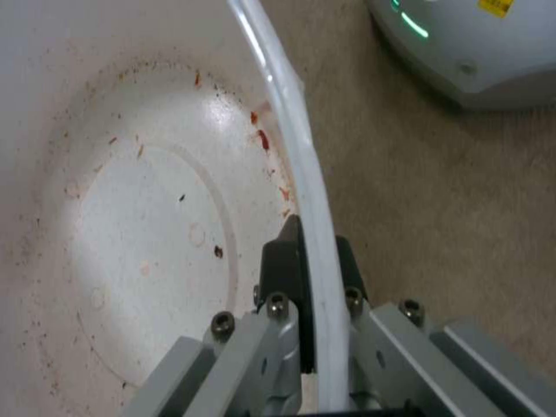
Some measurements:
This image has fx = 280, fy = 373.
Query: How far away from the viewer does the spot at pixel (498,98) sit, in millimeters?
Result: 517 mm
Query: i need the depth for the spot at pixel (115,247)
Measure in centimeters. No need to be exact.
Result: 20 cm
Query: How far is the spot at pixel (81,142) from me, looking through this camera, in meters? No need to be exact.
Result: 0.20 m
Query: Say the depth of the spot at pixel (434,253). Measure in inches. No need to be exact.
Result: 25 in
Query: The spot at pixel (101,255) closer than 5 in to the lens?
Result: nope
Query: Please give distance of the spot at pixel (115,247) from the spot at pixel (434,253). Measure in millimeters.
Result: 638 mm
